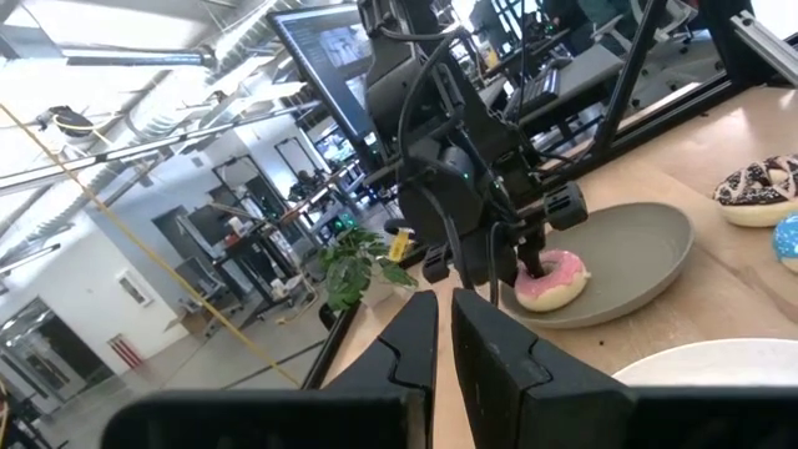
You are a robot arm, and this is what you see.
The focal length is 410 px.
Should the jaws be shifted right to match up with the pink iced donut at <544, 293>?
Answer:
Yes.
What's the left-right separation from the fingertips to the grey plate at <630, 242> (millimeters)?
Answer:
With respect to the gripper tips, the lateral displacement of the grey plate at <630, 242> is 230 mm right.
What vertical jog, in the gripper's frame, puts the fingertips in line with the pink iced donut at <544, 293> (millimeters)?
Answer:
The TCP, moving up or down in the gripper's own frame to center on the pink iced donut at <544, 293>, needs to go 143 mm down.
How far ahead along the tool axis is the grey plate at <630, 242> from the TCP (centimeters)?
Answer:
Looking down the gripper's axis, the fingertips are behind the grey plate at <630, 242> by 29.8 cm.
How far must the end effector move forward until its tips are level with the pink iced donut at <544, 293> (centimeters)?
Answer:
The pink iced donut at <544, 293> lies ahead of the gripper tips, along the gripper axis, by 25.9 cm.
